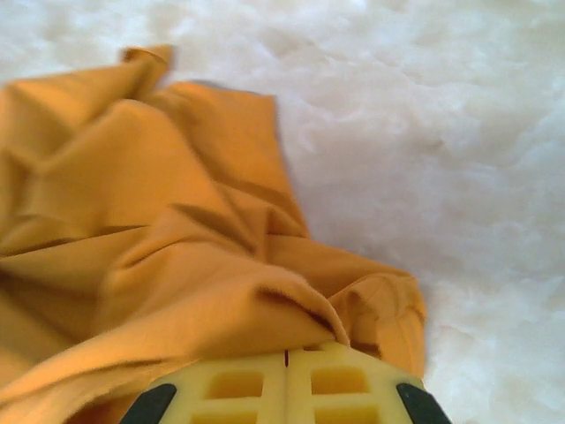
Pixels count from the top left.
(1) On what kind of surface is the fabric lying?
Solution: It is lying on a soft, fluffy, whitish surface.
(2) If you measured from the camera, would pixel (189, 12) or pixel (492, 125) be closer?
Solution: pixel (492, 125)
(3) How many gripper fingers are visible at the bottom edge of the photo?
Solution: Two.
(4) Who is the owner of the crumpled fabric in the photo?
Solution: The photo cannot show that.
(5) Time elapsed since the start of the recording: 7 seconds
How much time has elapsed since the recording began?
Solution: According to the information given, 7 seconds have elapsed.
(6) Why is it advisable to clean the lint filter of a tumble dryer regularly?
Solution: Regular cleaning maintains good airflow and reduces the risk of fire.
